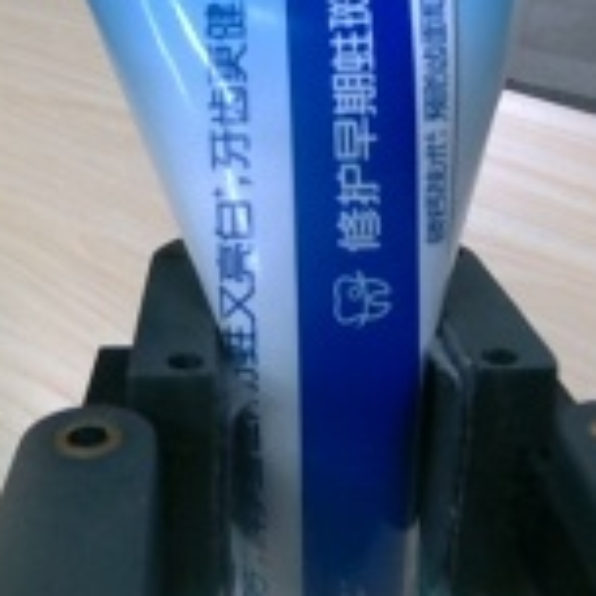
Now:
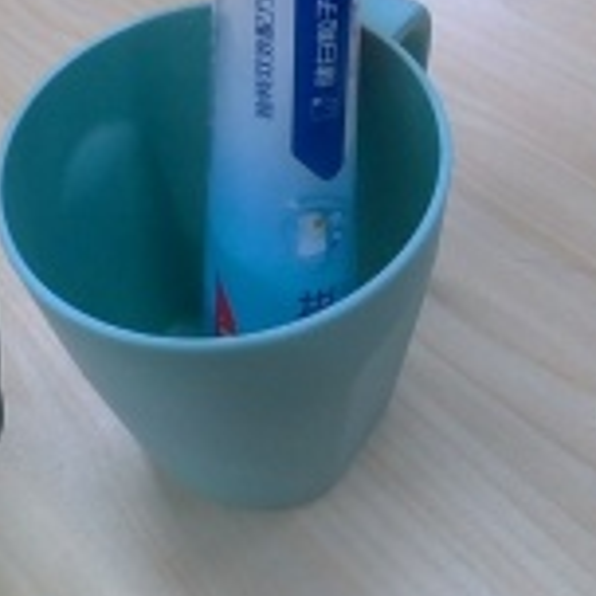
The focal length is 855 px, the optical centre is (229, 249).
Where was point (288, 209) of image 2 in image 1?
out of view
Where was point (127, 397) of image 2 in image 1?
out of view
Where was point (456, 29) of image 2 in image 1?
hidden
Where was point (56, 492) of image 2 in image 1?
out of view
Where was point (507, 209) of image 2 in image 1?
hidden
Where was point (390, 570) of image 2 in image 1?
out of view
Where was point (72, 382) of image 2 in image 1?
out of view
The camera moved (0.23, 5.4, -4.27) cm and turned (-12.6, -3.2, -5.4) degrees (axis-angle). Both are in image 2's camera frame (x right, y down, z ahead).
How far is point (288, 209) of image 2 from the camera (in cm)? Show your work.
Match in image 1: out of view, so can't triangulate
Depth by eye ≈ 15.7 cm
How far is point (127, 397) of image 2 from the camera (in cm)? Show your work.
Match in image 1: out of view, so can't triangulate
Depth by eye ≈ 16.4 cm
